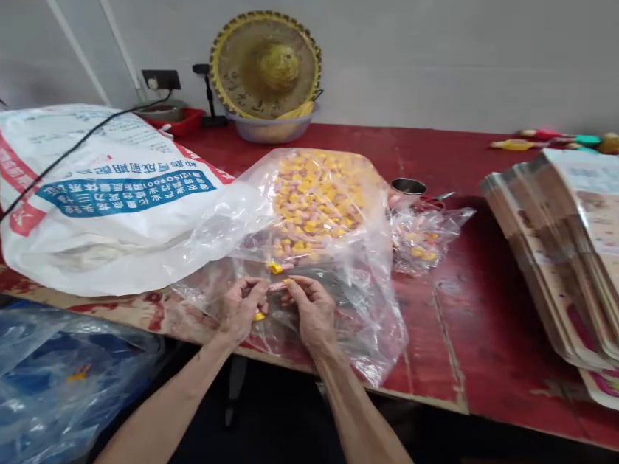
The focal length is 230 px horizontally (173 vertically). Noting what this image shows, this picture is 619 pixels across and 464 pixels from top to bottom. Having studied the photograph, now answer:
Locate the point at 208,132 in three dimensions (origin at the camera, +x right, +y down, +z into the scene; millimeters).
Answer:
(-462, -624, 1004)

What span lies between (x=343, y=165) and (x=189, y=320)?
62.5cm

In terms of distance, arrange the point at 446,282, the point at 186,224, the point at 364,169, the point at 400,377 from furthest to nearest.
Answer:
the point at 364,169 → the point at 446,282 → the point at 186,224 → the point at 400,377

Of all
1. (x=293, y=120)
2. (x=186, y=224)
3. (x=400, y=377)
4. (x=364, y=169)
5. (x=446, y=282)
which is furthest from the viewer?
(x=293, y=120)

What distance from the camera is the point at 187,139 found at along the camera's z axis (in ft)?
3.05

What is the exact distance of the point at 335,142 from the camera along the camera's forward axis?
0.95 metres

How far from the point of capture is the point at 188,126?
86.6 cm

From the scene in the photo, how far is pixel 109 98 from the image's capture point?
78.4 cm

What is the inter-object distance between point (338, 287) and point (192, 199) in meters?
0.39

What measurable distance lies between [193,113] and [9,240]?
916 millimetres

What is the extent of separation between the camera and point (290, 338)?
0.38 meters

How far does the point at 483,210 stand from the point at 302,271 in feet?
1.83

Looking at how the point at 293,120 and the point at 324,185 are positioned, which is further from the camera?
the point at 293,120

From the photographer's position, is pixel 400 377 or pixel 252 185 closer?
pixel 400 377

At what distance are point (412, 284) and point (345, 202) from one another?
26.8 centimetres

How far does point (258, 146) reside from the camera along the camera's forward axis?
885 millimetres

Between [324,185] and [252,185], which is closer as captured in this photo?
[252,185]

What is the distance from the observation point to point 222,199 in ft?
1.50

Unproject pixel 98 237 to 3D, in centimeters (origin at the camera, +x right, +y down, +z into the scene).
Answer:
(-46.6, 1.6, 41.0)

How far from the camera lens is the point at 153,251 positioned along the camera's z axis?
0.45m

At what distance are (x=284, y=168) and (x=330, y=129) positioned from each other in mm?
541

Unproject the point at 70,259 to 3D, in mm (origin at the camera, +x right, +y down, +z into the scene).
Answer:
(-479, 73, 355)

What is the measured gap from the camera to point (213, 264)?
0.45m
